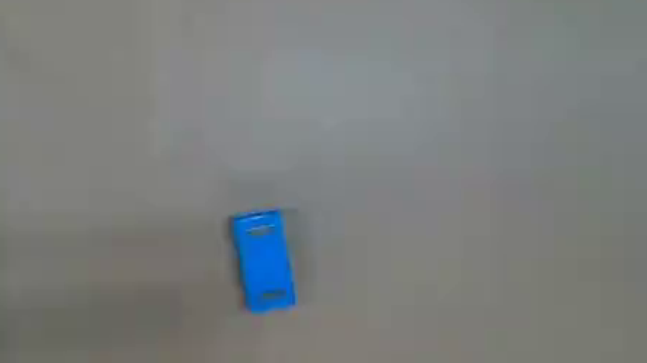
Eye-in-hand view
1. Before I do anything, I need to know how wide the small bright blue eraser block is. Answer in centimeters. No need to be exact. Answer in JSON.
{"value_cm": 6}
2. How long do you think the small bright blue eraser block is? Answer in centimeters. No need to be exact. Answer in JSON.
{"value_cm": 11}
